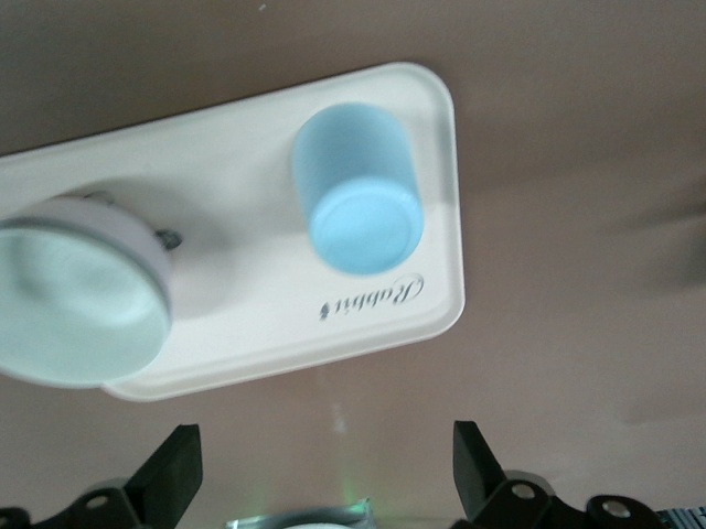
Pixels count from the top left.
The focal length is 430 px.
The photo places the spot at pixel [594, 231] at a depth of 331 mm.
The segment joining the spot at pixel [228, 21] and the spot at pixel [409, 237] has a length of 146 mm.
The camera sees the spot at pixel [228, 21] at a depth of 219 mm.
